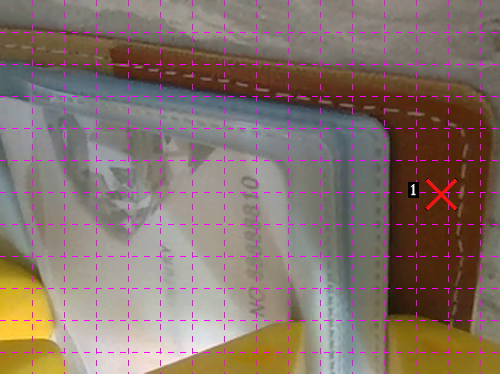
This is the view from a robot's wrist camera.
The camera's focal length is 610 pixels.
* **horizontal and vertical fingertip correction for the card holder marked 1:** 1.2 centimeters to the right / 2.9 centimeters up
